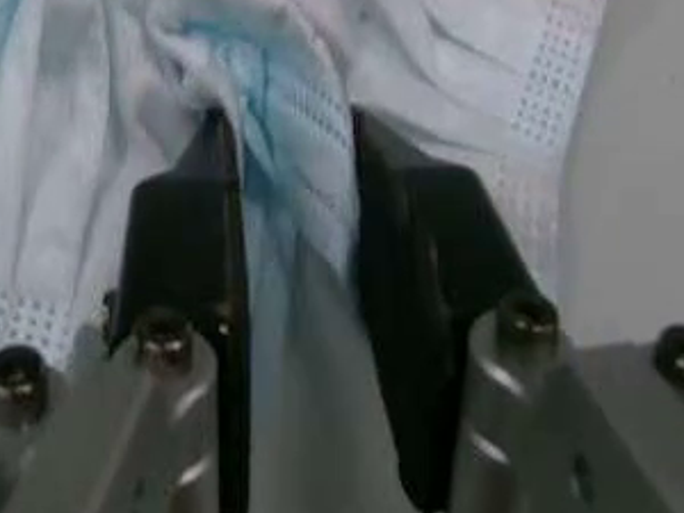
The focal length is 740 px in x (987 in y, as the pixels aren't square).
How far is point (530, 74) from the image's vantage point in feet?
0.494

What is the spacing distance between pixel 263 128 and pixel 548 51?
0.190 feet

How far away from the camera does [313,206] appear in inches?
5.33

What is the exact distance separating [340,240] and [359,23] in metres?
0.038

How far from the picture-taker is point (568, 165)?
14.1cm

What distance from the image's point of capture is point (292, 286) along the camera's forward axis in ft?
0.456

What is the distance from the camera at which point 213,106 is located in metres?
0.136

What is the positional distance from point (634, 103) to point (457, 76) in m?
0.031

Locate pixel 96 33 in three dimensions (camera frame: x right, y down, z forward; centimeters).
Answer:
(-4.8, -3.3, 13.9)

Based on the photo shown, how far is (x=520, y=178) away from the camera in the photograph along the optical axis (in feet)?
0.463

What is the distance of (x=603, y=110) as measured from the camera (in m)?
0.143

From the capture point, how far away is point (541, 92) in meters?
0.149

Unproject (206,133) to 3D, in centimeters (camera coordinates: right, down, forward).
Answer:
(-2.4, -1.6, 12.9)

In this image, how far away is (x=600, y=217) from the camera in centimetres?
13.4

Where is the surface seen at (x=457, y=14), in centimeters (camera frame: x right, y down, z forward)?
(2.3, -3.7, 15.4)
